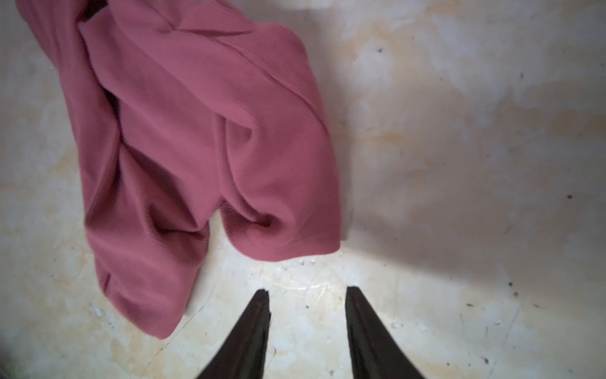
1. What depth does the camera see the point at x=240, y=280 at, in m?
0.167 m.
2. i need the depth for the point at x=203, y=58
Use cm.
11.5 cm.
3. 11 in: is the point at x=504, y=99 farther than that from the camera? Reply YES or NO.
NO.
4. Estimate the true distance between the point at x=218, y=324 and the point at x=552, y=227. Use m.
0.226 m.
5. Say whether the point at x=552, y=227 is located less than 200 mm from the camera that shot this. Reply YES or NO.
YES.
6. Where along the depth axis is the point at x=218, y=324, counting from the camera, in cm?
17.6 cm.
